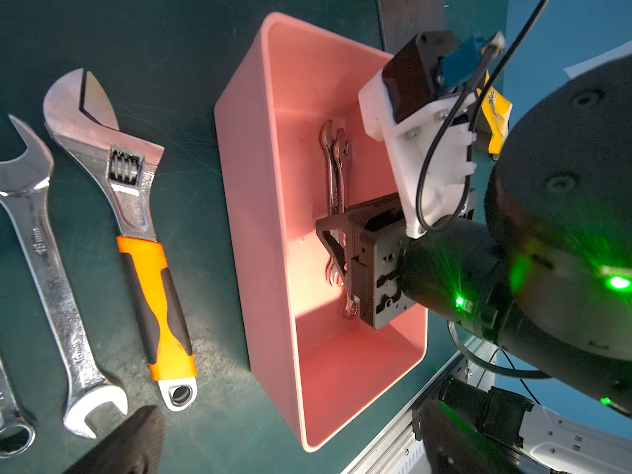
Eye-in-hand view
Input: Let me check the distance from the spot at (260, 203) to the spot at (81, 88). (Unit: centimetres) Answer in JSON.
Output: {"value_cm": 10.7}
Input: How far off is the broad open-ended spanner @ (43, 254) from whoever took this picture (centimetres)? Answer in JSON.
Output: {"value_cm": 13.0}
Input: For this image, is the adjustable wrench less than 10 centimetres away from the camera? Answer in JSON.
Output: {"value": false}
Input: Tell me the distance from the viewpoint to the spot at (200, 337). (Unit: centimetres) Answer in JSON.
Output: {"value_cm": 19.5}
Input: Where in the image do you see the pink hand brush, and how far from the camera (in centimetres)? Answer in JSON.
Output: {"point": null, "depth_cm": null}
